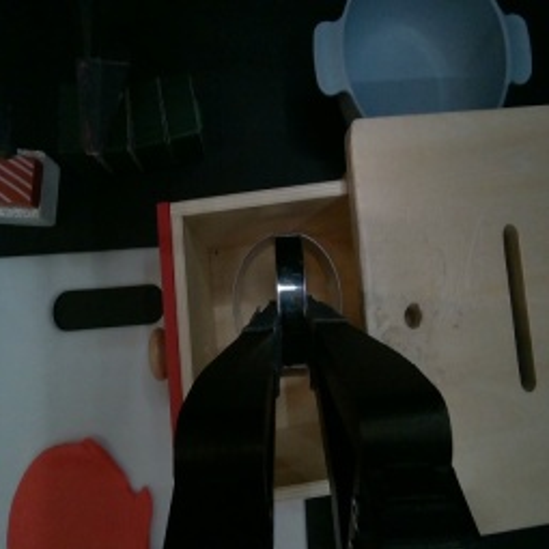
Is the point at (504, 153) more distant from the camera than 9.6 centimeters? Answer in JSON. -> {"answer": true}
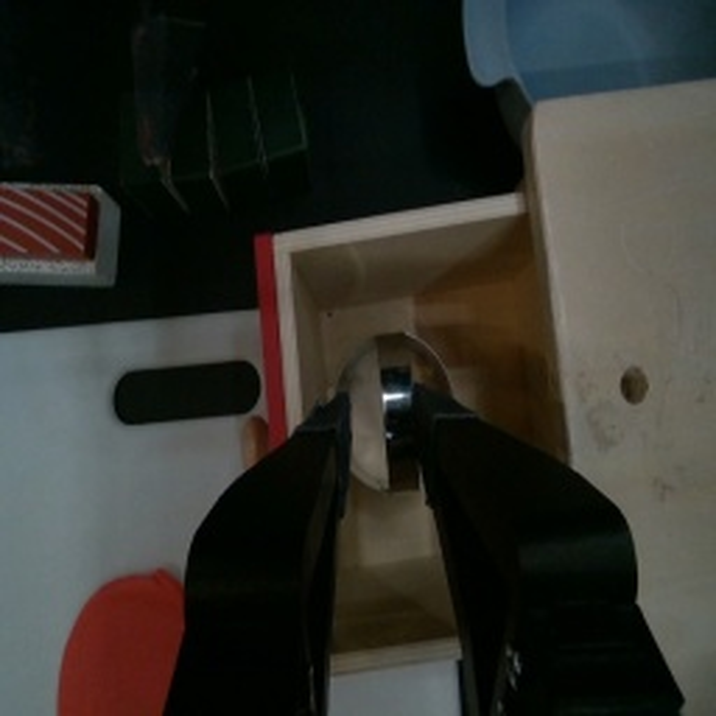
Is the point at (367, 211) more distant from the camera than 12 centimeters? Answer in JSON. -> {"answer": true}
